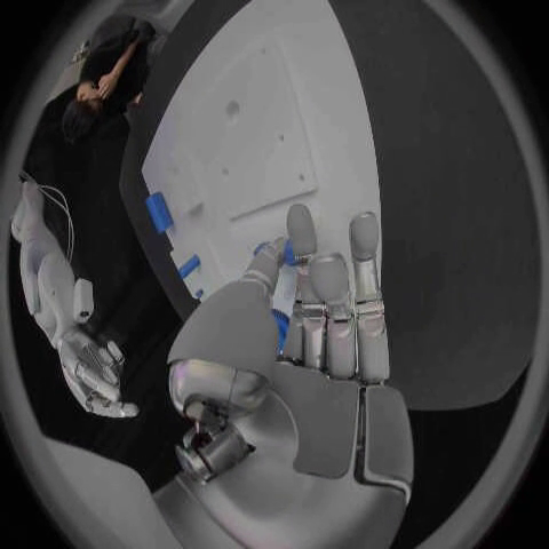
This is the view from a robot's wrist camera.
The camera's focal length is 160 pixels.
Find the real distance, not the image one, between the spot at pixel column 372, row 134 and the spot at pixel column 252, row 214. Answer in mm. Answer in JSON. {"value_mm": 127}
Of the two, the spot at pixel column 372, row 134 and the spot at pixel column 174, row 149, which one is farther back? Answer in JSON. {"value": "spot at pixel column 174, row 149"}
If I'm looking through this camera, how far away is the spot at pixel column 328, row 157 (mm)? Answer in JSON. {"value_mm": 104}
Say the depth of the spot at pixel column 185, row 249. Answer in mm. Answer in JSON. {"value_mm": 261}
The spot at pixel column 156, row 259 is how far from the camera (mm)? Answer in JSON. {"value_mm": 428}
